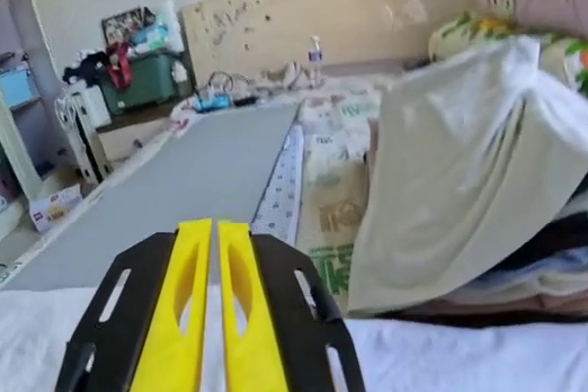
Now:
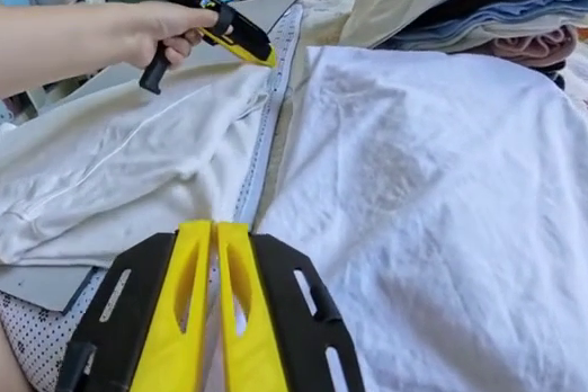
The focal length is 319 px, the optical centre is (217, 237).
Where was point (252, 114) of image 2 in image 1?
out of view
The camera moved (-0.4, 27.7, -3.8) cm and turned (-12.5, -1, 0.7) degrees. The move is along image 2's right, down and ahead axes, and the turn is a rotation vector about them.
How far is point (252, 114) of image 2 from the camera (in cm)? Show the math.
In image 1: out of view, so can't triangulate
Depth by eye ≈ 34.7 cm
